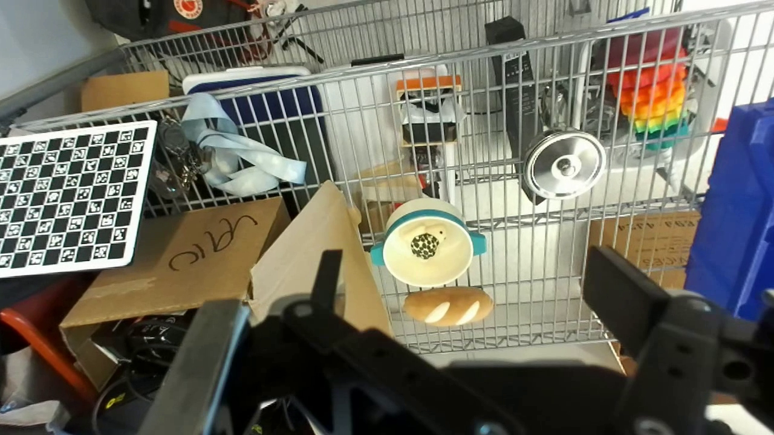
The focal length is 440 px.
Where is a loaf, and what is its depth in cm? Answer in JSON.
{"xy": [448, 305], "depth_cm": 74.6}
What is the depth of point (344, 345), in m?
0.09
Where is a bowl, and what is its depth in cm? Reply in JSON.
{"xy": [427, 273], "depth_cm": 68.7}
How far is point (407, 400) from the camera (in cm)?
7.7
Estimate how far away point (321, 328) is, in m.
0.11
